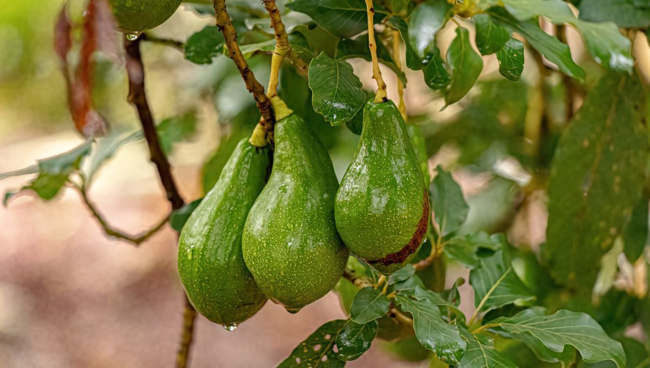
the green avocado at (x=296, y=221) or the small green leaf at (x=462, y=66) larger - the green avocado
the small green leaf at (x=462, y=66) grasp width - 2.9 centimeters
true distance the green avocado at (x=296, y=221) to the green leaf at (x=540, y=42) - 25.5 centimeters
